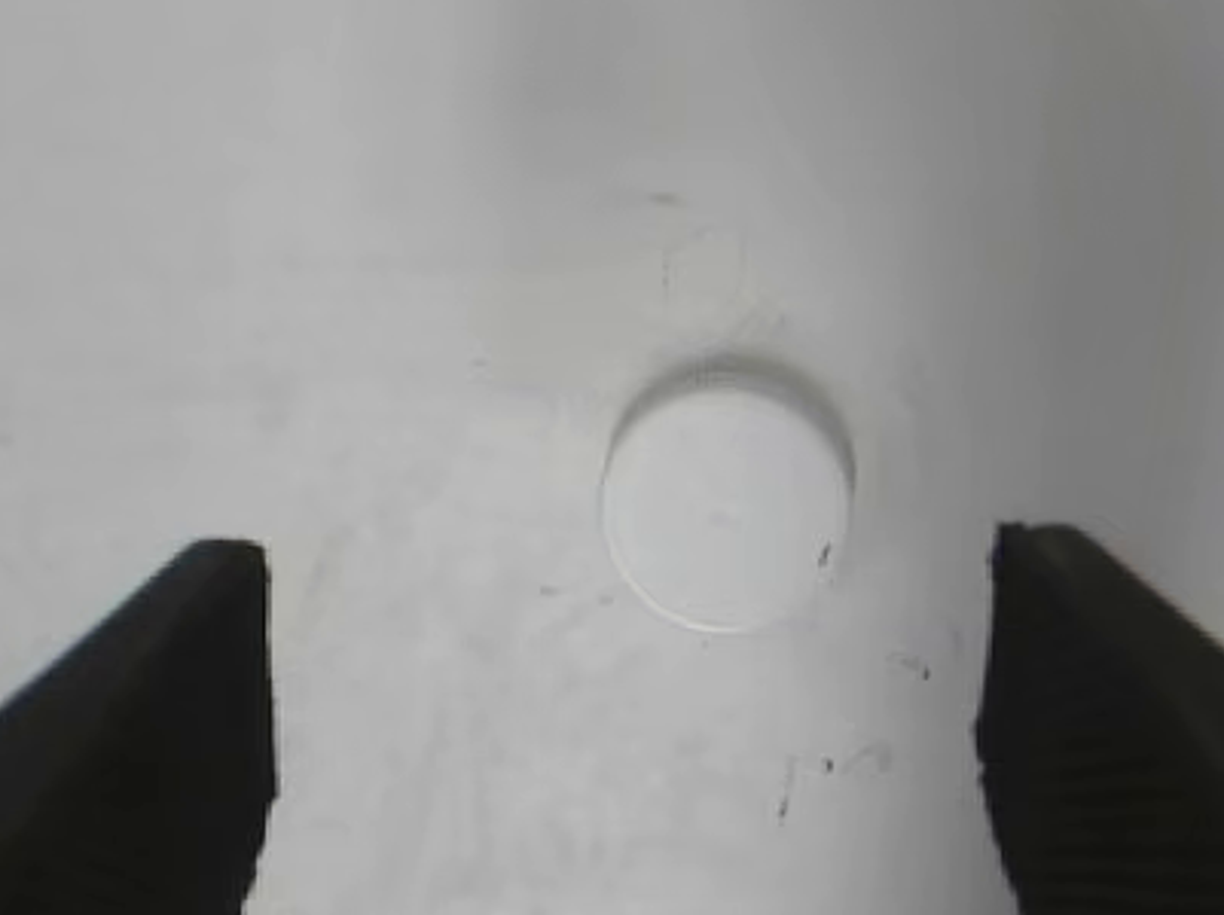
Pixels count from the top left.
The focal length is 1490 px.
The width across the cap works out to 0.037 meters.
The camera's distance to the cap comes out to 0.224 meters.
